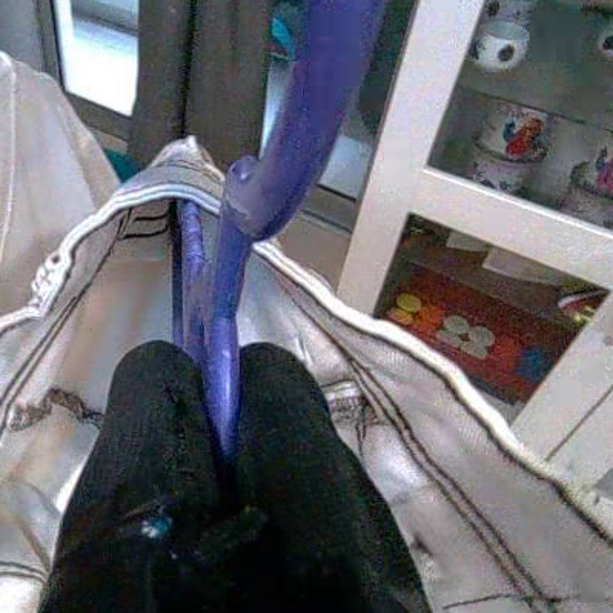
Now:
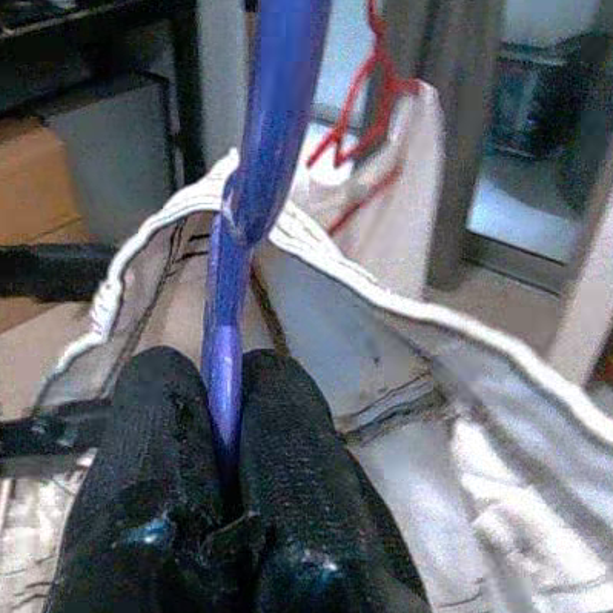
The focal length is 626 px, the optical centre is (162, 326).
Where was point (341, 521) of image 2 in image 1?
on the gripper
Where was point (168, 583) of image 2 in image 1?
on the gripper
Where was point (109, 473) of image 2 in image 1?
on the gripper
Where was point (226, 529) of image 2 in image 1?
on the gripper
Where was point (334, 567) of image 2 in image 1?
on the gripper
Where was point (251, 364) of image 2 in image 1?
on the gripper
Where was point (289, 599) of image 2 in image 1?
on the gripper
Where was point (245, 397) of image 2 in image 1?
on the gripper
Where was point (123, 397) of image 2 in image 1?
on the gripper
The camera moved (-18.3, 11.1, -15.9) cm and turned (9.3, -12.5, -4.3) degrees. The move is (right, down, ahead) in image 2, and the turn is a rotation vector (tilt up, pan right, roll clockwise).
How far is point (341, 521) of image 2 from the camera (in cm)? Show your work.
In image 1: it moves with the camera, so can't triangulate
Estimated depth ~ 6.1 cm
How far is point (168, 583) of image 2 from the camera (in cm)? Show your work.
In image 1: it moves with the camera, so can't triangulate
Estimated depth ~ 5.5 cm
